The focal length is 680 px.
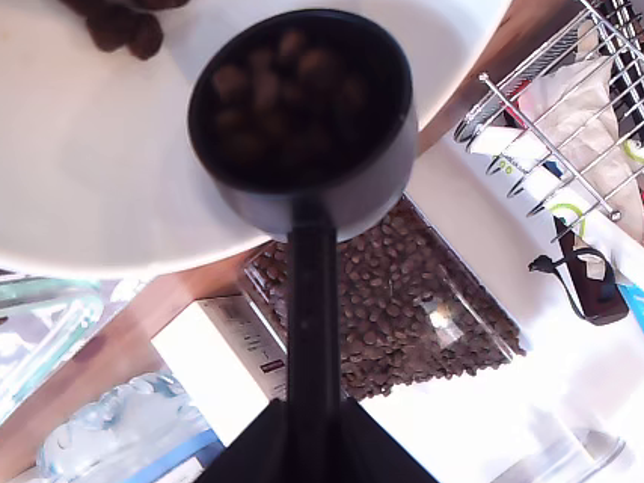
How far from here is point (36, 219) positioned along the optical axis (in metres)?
0.132

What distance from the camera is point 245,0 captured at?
0.150 metres

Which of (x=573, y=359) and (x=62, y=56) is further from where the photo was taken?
(x=573, y=359)

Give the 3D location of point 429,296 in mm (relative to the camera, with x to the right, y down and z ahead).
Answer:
(78, 40, 496)

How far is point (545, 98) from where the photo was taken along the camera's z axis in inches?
19.93

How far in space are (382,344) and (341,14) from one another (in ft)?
1.248

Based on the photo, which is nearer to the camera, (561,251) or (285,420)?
(285,420)

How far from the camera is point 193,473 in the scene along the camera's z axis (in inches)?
21.67

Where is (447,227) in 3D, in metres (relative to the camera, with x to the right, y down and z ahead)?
(0.109, -0.012, 0.601)

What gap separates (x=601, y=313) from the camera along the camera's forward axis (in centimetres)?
47.8

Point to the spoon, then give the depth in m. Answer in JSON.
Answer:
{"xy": [300, 109], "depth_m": 0.139}

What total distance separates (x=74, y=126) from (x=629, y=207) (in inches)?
16.83

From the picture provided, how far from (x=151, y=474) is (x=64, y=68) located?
46.8 centimetres

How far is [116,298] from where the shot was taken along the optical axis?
15.70 inches

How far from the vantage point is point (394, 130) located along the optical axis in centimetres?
12.8

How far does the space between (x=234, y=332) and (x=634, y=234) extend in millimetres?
296

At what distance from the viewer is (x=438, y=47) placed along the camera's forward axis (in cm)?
15.3

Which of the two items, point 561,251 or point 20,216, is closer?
point 20,216
